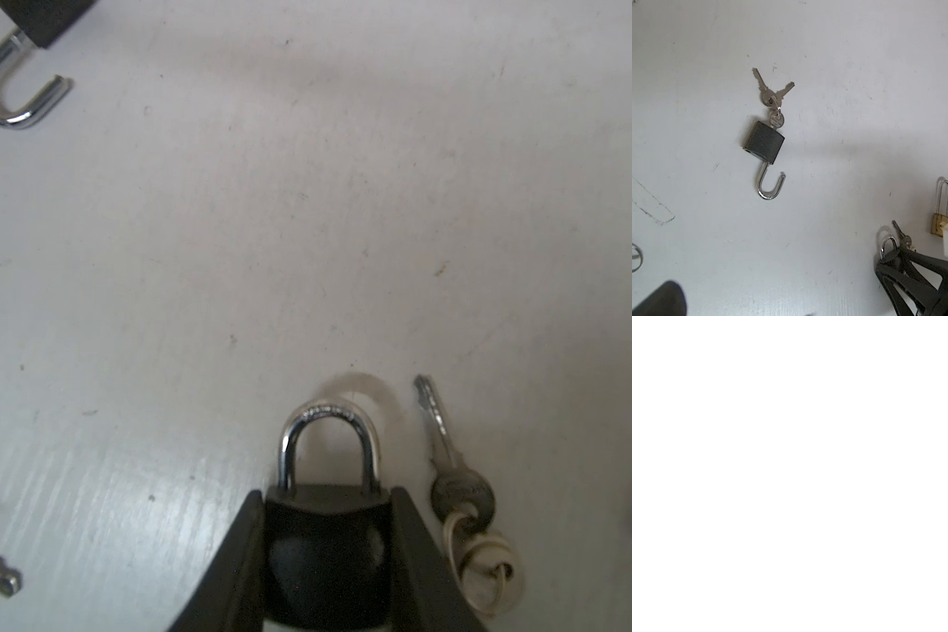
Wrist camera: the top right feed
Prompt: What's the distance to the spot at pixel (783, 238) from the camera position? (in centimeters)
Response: 31.2 centimeters.

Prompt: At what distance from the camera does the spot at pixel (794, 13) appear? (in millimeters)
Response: 333 millimeters.

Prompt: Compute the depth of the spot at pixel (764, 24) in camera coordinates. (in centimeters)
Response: 31.7 centimeters.

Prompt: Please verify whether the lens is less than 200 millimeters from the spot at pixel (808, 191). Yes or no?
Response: No.

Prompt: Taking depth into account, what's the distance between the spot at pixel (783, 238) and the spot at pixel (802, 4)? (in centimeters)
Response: 23.8 centimeters.

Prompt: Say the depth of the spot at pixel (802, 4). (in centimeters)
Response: 33.8 centimeters.

